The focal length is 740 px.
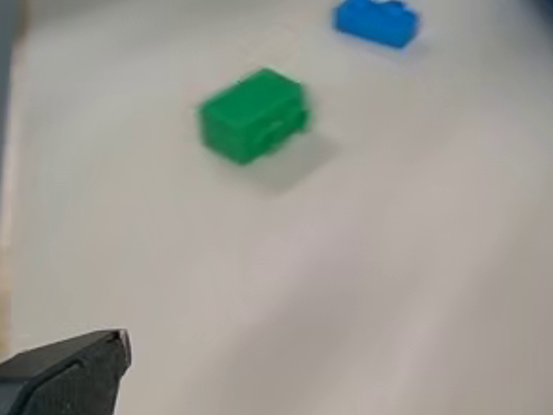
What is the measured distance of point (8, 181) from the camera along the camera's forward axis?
0.800ft

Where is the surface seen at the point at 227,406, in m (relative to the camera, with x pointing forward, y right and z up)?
(0.174, -0.011, -0.047)

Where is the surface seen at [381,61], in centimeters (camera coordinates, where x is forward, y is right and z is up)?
(28.9, 4.1, 5.5)

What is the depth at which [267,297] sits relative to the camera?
7.92 inches

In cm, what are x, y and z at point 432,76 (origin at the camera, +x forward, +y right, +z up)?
(28.0, 5.9, 4.9)

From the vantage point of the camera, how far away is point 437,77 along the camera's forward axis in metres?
0.279

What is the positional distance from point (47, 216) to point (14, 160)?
30 mm

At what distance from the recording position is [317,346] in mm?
187

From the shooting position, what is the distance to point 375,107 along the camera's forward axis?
0.266 meters

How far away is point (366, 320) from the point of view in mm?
192

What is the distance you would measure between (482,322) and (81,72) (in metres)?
0.177

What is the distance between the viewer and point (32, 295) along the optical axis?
20.9 centimetres

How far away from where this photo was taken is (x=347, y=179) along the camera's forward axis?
238mm

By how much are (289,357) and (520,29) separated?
187 millimetres

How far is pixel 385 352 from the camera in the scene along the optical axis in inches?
7.24
